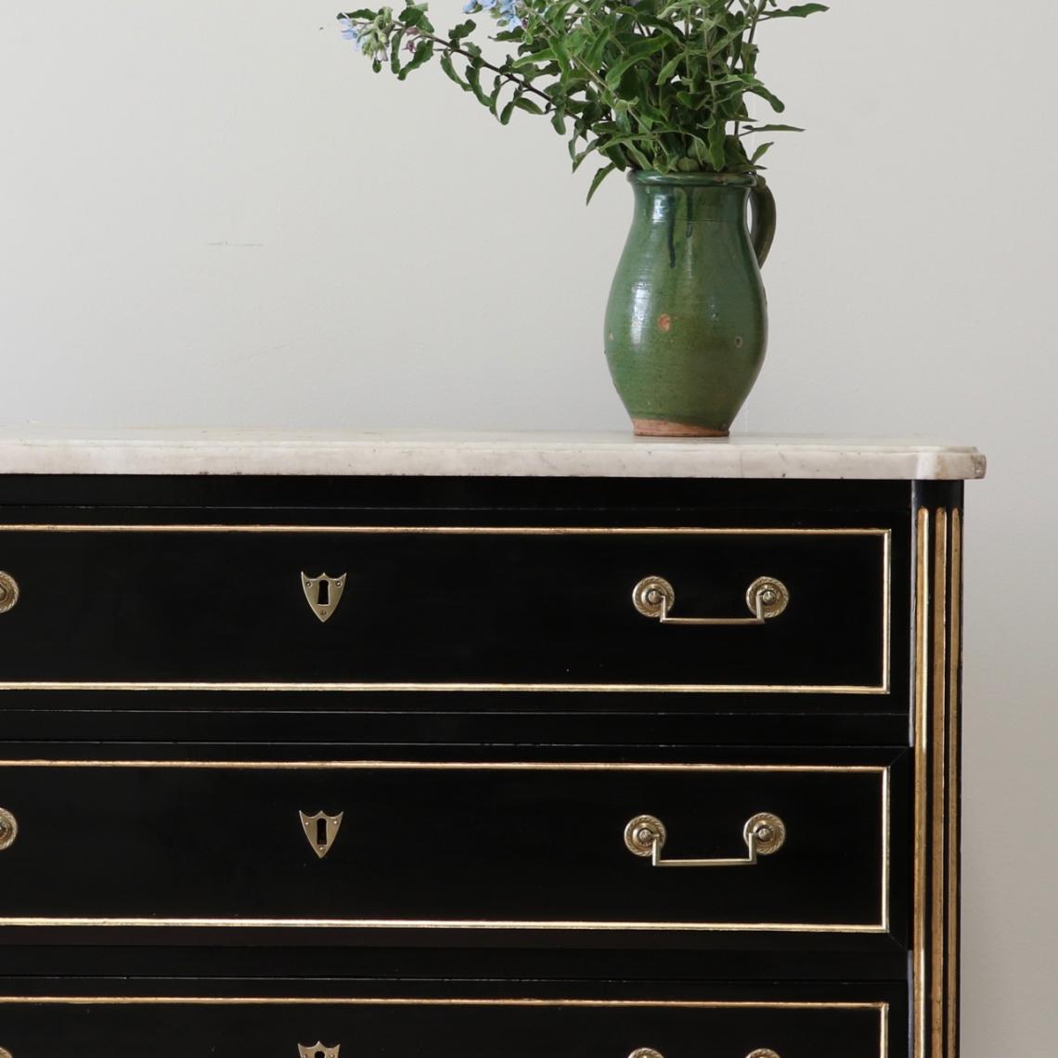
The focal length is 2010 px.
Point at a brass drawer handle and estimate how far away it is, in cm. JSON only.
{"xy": [665, 598], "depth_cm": 178.7}
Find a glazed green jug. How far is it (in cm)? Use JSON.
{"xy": [690, 303], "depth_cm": 190.8}
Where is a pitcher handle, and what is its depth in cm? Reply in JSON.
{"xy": [762, 220], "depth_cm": 202.1}
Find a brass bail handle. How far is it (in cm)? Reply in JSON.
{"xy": [754, 835], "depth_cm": 179.0}
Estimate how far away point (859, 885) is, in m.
1.79
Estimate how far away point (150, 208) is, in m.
2.43
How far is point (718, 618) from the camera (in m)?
1.79
